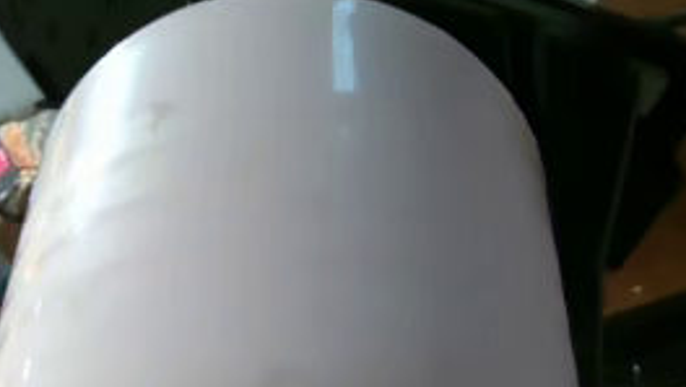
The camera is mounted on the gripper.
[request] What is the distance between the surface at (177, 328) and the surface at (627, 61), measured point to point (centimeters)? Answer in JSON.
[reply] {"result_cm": 10.4}
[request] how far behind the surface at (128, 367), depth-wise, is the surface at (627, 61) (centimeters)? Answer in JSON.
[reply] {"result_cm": 7.8}
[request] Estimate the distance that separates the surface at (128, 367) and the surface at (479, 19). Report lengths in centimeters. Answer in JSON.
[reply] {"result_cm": 9.0}
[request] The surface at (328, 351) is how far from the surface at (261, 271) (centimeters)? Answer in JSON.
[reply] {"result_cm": 1.1}
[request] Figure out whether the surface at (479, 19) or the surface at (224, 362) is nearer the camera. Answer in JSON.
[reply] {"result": "surface at (224, 362)"}
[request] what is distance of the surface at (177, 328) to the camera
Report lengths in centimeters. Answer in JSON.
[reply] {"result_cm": 7.3}
